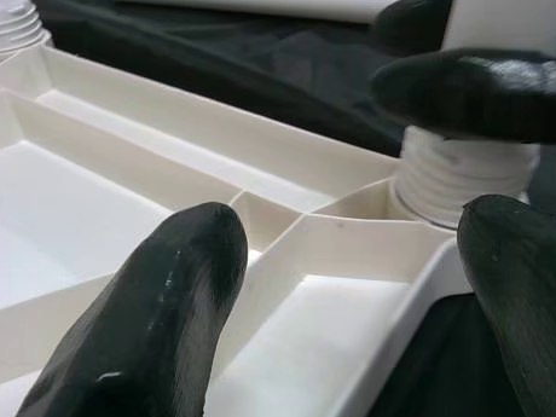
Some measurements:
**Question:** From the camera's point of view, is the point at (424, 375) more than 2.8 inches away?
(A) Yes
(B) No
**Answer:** A

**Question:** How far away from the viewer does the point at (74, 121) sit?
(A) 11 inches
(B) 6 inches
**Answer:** A

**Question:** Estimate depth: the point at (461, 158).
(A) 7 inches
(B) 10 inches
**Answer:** A

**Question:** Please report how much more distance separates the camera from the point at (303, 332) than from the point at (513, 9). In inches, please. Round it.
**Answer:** 2 inches

